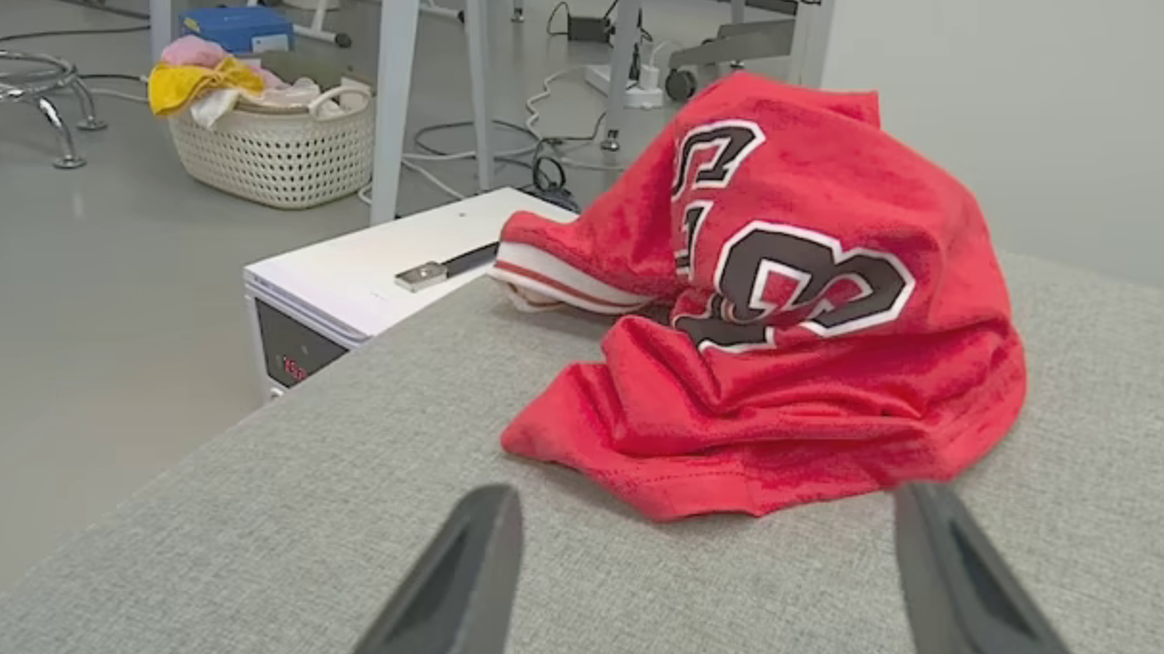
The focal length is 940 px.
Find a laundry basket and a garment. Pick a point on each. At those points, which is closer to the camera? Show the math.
Laundry basket: pixel (280, 160), depth: about 130.7 cm
Garment: pixel (827, 380), depth: about 31.1 cm
Compare the depths: 31.1 < 130.7
Answer: garment
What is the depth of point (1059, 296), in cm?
45.7
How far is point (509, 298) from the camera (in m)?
0.419
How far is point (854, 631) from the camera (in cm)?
26.5
